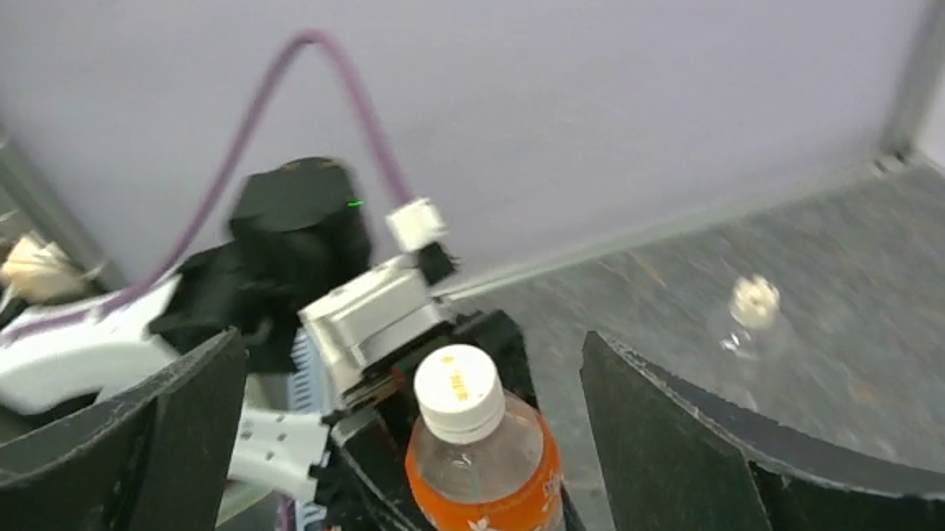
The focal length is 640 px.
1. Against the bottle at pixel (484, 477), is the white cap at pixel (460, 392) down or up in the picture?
up
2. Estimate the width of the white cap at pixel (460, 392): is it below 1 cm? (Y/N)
N
